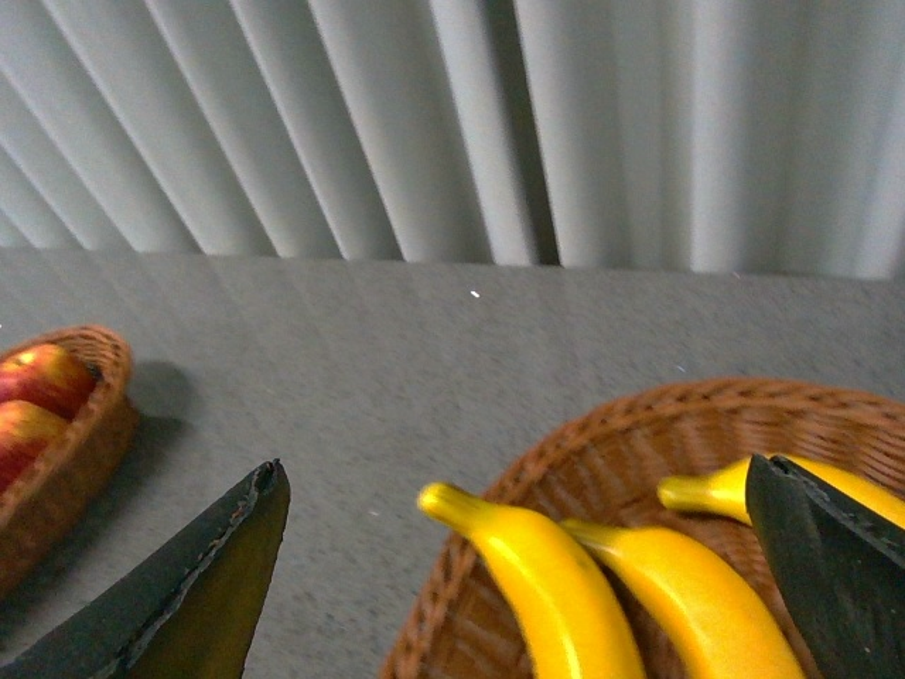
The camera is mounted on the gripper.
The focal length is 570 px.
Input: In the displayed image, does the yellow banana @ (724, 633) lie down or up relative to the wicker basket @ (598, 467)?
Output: down
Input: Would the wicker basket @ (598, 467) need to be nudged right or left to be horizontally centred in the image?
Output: left
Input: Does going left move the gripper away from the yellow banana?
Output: yes
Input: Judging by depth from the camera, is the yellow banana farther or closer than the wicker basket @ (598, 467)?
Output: closer
